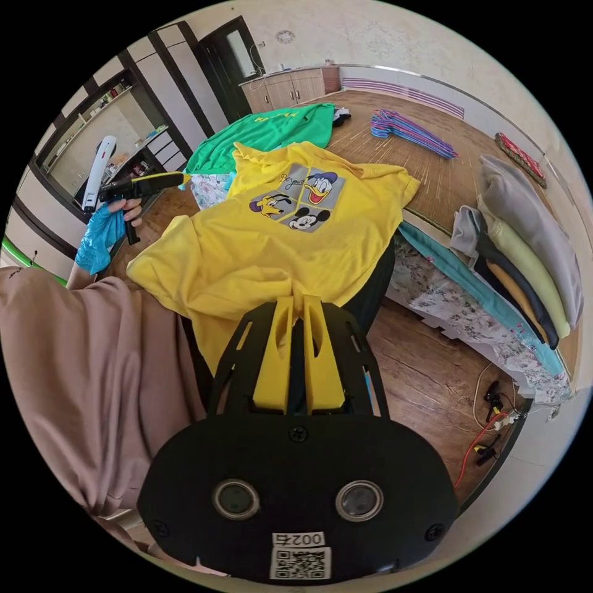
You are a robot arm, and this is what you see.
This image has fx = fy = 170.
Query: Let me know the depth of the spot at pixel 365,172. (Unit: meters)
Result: I'd estimate 0.403 meters.
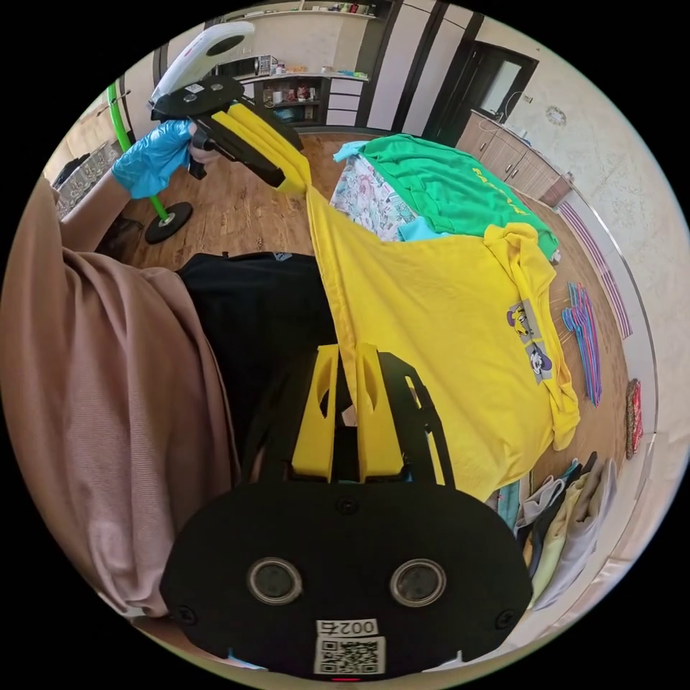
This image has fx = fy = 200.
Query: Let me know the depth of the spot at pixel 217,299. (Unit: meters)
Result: I'd estimate 0.204 meters.
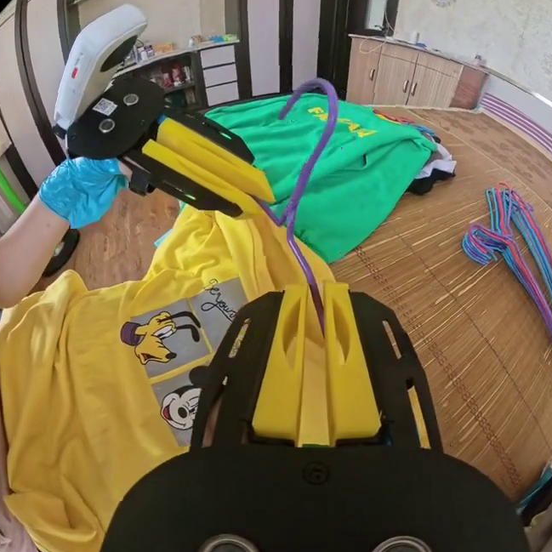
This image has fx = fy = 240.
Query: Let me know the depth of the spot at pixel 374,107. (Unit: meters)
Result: I'd estimate 1.110 meters.
